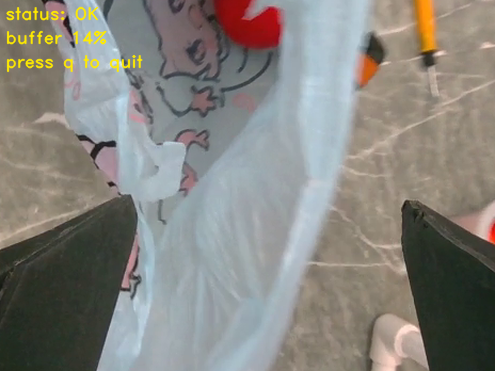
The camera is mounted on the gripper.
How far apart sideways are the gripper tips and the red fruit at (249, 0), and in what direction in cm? 2.3 cm to the left to line up with the red fruit at (249, 0).
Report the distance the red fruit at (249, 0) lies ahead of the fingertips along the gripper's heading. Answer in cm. About 26.0 cm.
